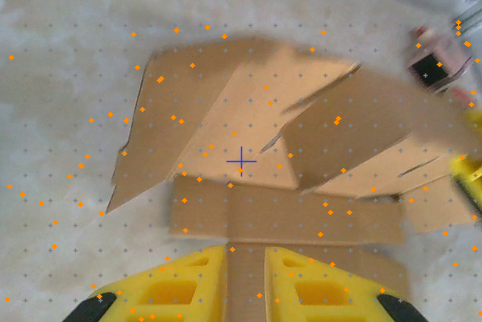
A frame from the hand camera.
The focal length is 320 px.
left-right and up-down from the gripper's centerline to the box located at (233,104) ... left 0.006 metres, up 0.024 metres
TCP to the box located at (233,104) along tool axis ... 0.076 metres
